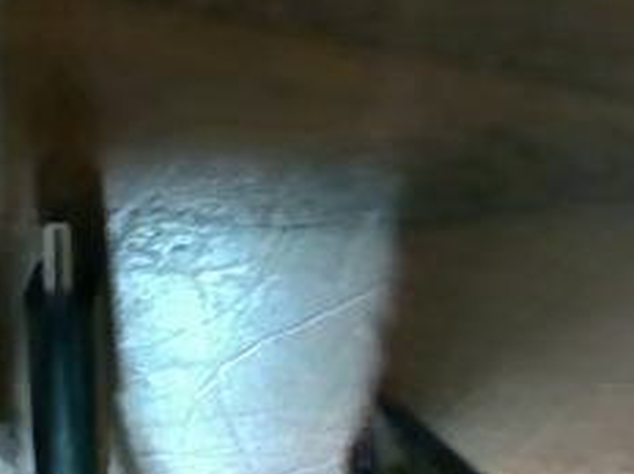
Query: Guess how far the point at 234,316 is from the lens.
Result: Around 3.6in.
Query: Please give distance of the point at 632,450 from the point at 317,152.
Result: Straight line: 2.0in.
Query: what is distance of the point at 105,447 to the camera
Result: Approximately 3.9in.
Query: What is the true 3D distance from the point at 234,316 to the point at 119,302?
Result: It comes to 0.5in.
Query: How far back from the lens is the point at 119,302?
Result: 3.5in or so.
